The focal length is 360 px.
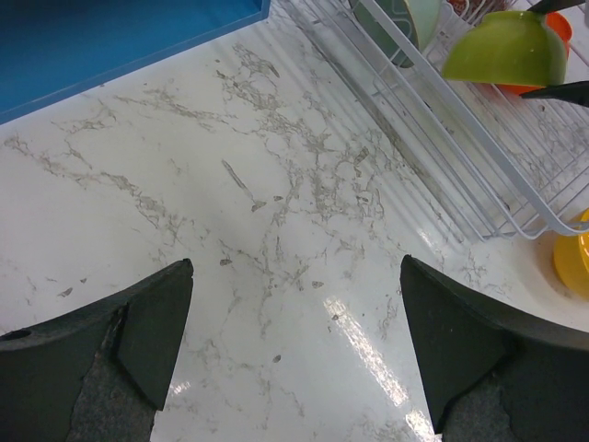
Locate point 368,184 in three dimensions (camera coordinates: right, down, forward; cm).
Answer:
(7.2, -3.9, 37.7)

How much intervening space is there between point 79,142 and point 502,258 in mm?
437

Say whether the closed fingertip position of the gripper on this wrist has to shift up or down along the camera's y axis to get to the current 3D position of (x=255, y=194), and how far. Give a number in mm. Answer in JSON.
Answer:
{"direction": "up", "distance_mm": 45}

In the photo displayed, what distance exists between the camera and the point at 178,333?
13.1cm

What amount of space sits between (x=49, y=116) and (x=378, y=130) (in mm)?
327

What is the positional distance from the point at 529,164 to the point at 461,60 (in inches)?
7.59

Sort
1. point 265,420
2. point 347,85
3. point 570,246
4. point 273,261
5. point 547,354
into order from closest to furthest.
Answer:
point 547,354 < point 265,420 < point 273,261 < point 570,246 < point 347,85

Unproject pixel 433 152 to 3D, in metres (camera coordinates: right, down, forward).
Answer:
(0.152, -0.080, 0.410)

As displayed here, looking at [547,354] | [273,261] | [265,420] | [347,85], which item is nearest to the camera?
[547,354]

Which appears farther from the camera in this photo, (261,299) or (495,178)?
(495,178)

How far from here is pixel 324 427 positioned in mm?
294

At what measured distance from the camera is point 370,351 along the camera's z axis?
32.2 centimetres

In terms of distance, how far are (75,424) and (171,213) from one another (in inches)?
10.36

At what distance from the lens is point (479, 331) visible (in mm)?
83

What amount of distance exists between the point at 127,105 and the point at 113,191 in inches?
3.59

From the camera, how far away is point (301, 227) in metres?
0.345

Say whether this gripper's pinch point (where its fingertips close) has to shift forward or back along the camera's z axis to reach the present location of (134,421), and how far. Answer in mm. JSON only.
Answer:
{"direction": "back", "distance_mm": 52}

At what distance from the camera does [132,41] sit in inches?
14.15

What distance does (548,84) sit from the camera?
0.299 metres

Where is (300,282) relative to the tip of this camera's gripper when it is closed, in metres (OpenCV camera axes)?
(0.002, 0.036, 0.179)

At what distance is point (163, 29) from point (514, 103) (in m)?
0.436

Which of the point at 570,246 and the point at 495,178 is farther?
the point at 495,178

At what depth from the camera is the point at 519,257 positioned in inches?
15.39

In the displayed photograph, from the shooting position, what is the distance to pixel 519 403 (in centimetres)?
6.9

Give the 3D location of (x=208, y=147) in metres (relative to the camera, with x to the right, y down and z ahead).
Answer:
(-0.089, -0.073, 0.351)

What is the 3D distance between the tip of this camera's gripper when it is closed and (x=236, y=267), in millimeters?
181

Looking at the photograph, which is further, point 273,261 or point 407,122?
point 407,122
